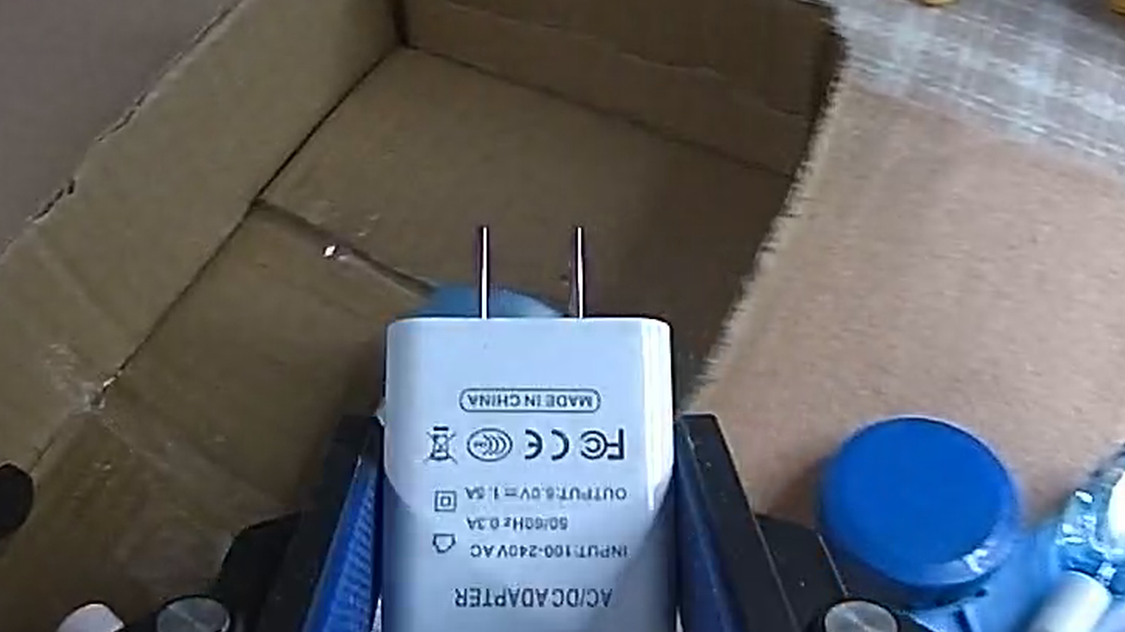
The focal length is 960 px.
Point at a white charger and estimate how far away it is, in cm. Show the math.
Position in the image: (522, 431)
Edge pixels: (385, 468), (671, 468)
Size in pixels = 671 - 385 = 286 px
Actual size ≈ 3.2 cm
Depth = focal length · actual size / size in pixels = 960 · 3.2 / 286 = 10.7 cm
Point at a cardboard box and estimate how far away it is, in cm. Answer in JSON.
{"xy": [428, 75], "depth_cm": 32.1}
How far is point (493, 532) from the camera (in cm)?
10.0
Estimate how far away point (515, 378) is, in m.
0.108
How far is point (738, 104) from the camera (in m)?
0.272
